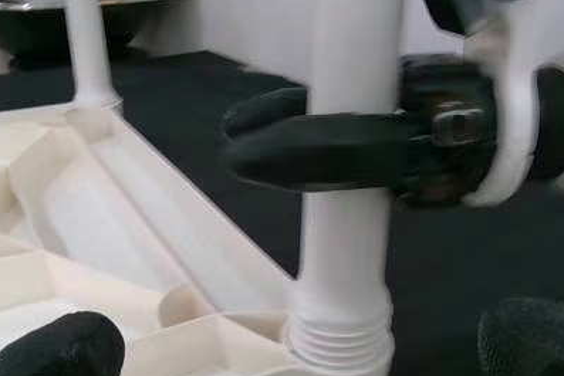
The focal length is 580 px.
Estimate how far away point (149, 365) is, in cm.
28.2
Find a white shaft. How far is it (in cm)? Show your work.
Location: (97, 77)
Opposite edges: (65, 15), (100, 11)
Span in the image = sqrt((100 - 65)^2 + (15 - 11)^2) = 35 px
Real span: about 3.8 cm
Depth = focal length * real span / span in the image = 580 * 3.8 / 35 = 63.0 cm
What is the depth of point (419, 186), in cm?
23.3
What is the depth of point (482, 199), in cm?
24.2
